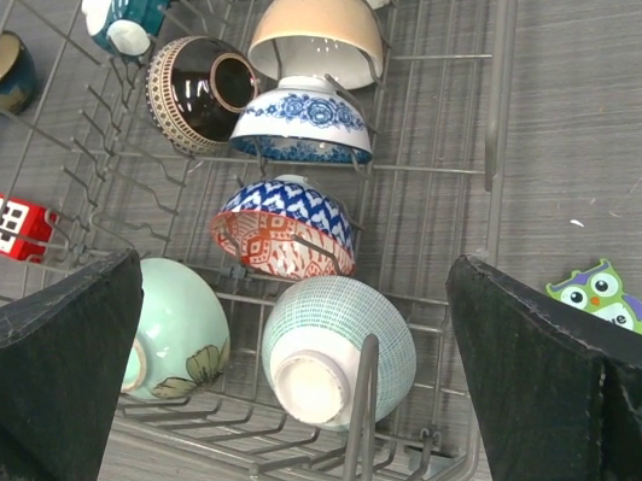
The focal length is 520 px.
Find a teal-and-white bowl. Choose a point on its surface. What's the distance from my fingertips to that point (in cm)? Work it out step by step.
Where the fingertips would meet: pixel (293, 266), depth ≈ 14.9 cm
Teal-and-white bowl: pixel (330, 311), depth ≈ 33.8 cm
Forward = object depth - fingertip depth = 33.8 - 14.9 = 18.9 cm
Right of the fingertips ≈ 2.0 cm
Down from the fingertips ≈ 5.2 cm
Straight-line distance = √(forward² + right² + down²) = √(18.9² + 2.0² + 5.2²) = 19.7 cm
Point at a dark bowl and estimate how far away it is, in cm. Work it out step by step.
Location: (202, 76)
Edge pixels: (167, 137), (226, 42)
Apparent size = √((226 - 167)² + (137 - 42)²) = 112 px
Real size ≈ 10.1 cm
Distance from the camera = focal length · real size / apparent size = 520 · 10.1 / 112 = 46.9 cm
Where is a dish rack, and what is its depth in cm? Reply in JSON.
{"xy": [77, 157], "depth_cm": 63.4}
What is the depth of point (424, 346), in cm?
42.0
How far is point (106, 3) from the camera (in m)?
0.505
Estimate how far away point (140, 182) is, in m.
0.585
